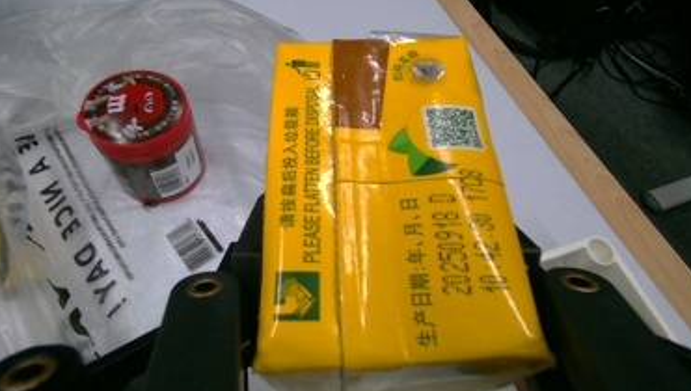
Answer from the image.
* **measured depth of the surface at (319,276):** 6.8 cm
* **the surface at (524,80) depth from viewpoint:** 45.7 cm
* **depth difference (the surface at (211,244) farther than the surface at (270,349)):** 22.4 cm
* **depth of the surface at (587,242):** 24.7 cm
* **the surface at (405,224) distance from lens:** 7.2 cm
* **the surface at (533,151) depth estimate:** 38.4 cm
* **true distance the surface at (533,151) to the surface at (211,244):** 29.9 cm
